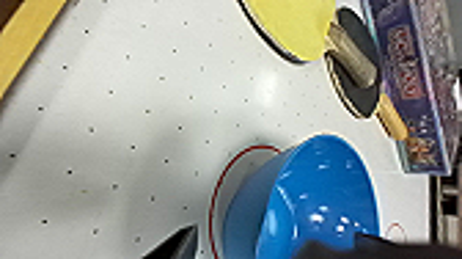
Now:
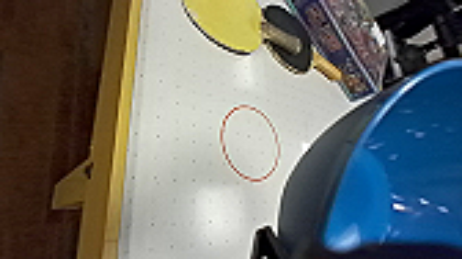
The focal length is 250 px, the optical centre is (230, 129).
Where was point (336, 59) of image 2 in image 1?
[407, 111]
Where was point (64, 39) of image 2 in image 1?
out of view
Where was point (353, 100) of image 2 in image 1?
[408, 172]
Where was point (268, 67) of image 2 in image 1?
[320, 94]
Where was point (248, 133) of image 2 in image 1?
hidden
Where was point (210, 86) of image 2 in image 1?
[224, 96]
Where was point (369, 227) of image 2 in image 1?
out of view
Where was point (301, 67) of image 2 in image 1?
[362, 108]
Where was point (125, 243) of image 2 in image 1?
out of view
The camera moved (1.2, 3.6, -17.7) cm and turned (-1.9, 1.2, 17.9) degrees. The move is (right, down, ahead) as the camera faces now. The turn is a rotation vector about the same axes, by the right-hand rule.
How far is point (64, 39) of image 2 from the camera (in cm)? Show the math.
Same point in image 1: out of view, so can't triangulate
Estimated depth ≈ 101.9 cm
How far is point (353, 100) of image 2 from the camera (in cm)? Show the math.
Same point in image 1: (408, 172)
Lens distortion: small
Corrected for the turn = (408, 172) rotated by (1.9, -1.2, -17.9) degrees = (403, 108)
Shift in x = 403 - 353 = 50 px
Pixels from centre = 403 - 230 = 173 px
Depth = (focal length * move right - pixels from centre * move ahead) / shift = (250 * 1.2 - 173 * (-17.7)) / 50 = (300 - (-3062.1)) / 50 = 3362.1 / 50 = 67.2 cm
